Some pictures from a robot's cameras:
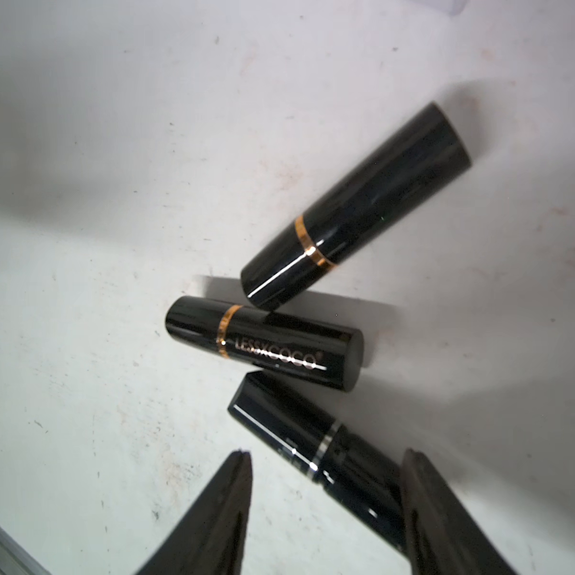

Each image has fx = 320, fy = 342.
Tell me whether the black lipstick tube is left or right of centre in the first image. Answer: right
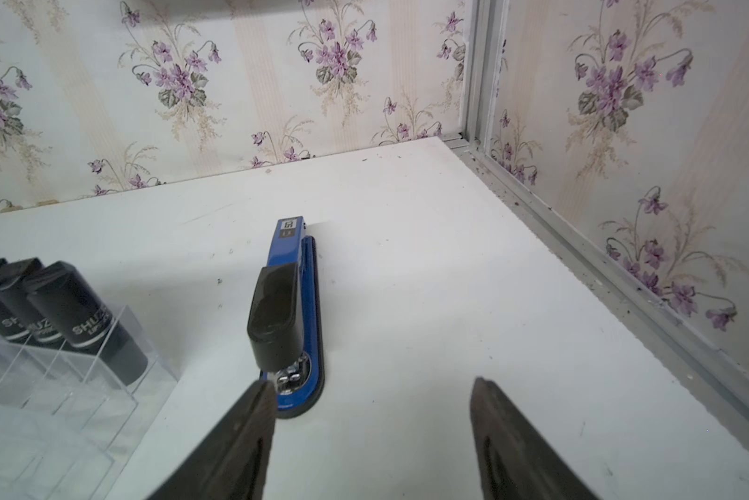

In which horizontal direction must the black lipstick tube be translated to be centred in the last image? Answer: right
